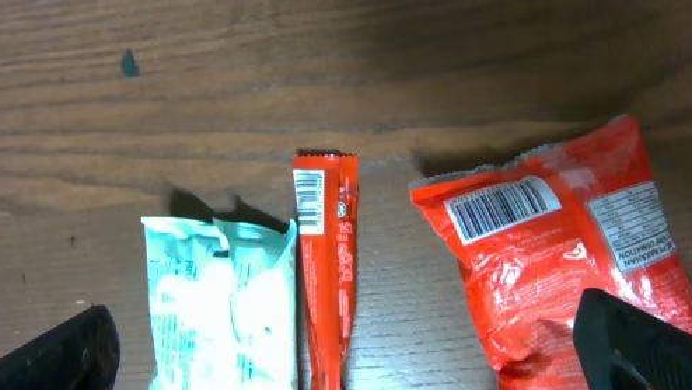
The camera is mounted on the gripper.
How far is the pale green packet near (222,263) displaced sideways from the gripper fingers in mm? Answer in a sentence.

Lining my fingers up with the pale green packet takes a sideways move of 55 mm to the left.

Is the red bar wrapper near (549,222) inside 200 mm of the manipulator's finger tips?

yes

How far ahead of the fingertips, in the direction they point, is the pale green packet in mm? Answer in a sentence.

In the pointing direction, the distance still to close between the jaws and the pale green packet is 109 mm.

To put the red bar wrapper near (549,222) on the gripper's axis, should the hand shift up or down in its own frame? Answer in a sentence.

For pointing at the red bar wrapper near (549,222), the required vertical shift in the gripper's frame is down.

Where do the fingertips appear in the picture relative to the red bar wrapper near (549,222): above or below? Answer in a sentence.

In the picture, the fingertips are below the red bar wrapper near (549,222).

